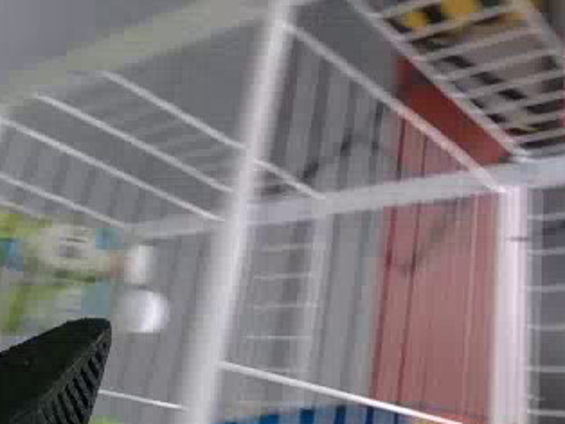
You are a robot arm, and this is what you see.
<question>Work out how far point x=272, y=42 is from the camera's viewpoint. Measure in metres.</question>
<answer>0.346</answer>
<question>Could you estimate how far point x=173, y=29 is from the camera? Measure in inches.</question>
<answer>16.4</answer>
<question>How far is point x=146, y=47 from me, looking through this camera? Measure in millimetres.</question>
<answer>435</answer>
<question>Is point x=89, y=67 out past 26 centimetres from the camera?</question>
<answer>Yep</answer>
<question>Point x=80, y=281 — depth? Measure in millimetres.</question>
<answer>745</answer>
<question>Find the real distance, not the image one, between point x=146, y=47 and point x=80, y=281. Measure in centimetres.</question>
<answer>37.0</answer>
